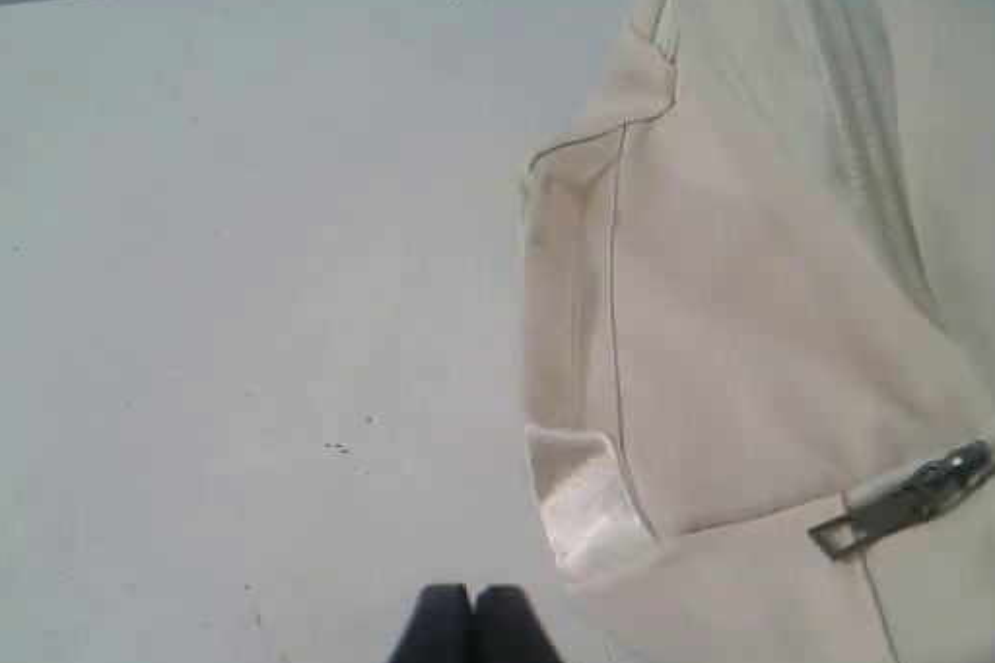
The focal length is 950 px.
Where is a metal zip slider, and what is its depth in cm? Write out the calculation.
Pixel: (953, 477)
Edge pixels: (823, 551), (992, 455)
Apparent size = √((992 − 823)² + (551 − 455)²) = 194 px
Actual size ≈ 4.2 cm
Depth = focal length × actual size / apparent size = 950 × 4.2 / 194 = 20.6 cm
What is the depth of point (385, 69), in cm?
55.0
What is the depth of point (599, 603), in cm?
26.6
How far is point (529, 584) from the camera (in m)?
0.289
